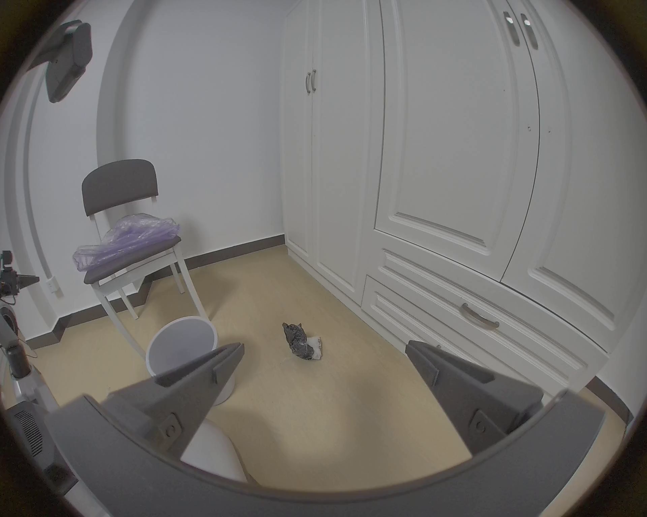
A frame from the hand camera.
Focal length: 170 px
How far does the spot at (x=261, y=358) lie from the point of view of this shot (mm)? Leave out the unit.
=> 592
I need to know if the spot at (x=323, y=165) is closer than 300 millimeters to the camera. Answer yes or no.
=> no
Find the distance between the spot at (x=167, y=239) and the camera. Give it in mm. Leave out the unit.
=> 494
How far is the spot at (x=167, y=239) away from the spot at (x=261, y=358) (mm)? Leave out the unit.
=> 563
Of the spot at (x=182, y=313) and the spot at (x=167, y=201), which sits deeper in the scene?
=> spot at (x=167, y=201)
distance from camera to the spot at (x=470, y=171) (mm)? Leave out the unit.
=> 283
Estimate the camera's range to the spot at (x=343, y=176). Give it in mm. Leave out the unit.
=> 614
